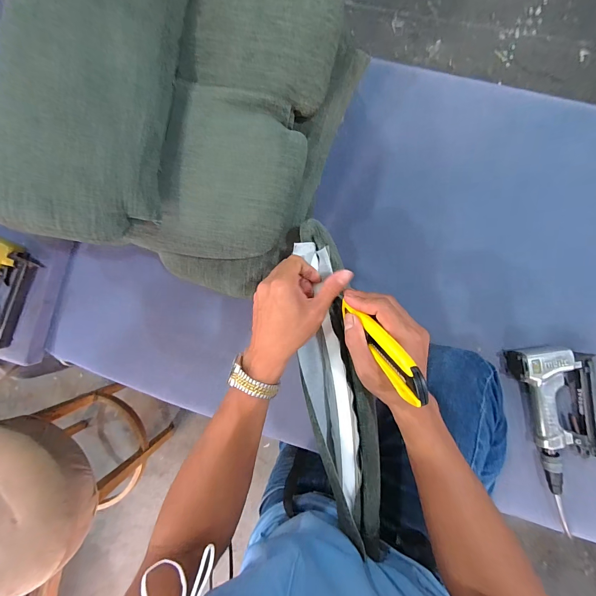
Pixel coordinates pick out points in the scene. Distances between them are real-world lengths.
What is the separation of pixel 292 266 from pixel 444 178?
38.2 cm

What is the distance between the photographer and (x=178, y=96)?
425 millimetres

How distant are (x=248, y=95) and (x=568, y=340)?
0.679 metres

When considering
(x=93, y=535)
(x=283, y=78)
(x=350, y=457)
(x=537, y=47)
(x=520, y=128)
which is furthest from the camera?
(x=93, y=535)

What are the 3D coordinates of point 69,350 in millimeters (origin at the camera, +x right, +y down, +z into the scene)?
(-465, 107, 605)

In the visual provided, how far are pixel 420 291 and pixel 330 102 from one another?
0.358m

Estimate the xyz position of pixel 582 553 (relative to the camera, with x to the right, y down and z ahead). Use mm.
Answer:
(1158, 1040, 1211)

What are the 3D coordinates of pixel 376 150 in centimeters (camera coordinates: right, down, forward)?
(14.8, -27.7, 55.9)

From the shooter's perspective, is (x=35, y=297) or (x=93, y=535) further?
(x=93, y=535)

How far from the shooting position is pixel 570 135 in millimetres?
549

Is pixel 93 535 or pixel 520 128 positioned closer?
pixel 520 128

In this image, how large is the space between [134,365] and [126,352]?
1.23 inches

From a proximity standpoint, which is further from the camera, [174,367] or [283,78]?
[174,367]

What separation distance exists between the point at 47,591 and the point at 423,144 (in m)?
2.213

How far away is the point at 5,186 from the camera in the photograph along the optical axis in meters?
0.347

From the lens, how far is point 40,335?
59.2cm

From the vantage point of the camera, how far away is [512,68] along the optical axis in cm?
127.8

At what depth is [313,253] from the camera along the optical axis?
1.268 feet

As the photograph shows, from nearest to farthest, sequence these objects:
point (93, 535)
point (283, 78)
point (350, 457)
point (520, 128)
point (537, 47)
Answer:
point (350, 457) < point (283, 78) < point (520, 128) < point (537, 47) < point (93, 535)

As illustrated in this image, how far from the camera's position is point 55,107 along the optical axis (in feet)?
1.161

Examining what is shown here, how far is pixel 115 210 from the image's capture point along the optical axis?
14.47 inches

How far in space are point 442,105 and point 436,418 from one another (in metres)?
0.531

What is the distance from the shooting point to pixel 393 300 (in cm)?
31.4
